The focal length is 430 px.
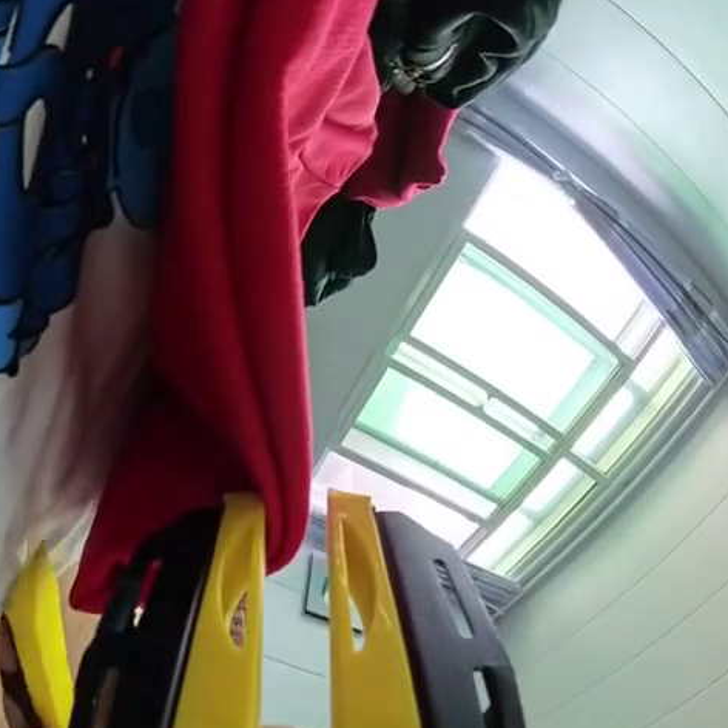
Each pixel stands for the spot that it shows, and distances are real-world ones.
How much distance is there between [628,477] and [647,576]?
0.78 meters

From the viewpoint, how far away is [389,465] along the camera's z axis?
3.07 m

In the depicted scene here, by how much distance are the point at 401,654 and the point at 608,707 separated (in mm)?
3076

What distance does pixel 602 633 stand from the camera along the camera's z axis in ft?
7.77

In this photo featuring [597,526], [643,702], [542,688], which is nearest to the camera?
[643,702]

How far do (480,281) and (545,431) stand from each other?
1143mm

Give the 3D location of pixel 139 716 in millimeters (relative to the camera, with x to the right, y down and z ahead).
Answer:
(-35, 54, 46)

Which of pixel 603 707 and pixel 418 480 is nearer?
pixel 603 707

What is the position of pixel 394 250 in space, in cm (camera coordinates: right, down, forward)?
(17.8, -64.8, 252.3)

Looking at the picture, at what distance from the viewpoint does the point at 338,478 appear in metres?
3.04

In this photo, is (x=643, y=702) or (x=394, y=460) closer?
(x=643, y=702)

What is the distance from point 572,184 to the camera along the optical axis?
2.34 meters

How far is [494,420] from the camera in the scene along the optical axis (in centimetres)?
295.1

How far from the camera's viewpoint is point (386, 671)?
0.06 m

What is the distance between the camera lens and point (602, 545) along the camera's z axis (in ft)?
9.55

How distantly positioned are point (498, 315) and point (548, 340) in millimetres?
402

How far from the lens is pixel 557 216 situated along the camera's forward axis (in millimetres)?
2597

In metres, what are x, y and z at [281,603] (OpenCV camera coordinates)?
(-0.515, 1.534, 2.476)

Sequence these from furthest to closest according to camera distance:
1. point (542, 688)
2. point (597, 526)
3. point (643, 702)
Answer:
1. point (597, 526)
2. point (542, 688)
3. point (643, 702)

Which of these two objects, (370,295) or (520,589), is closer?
(370,295)

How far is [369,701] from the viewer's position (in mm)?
57

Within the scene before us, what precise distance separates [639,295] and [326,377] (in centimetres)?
222.0

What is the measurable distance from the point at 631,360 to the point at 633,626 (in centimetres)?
179.5
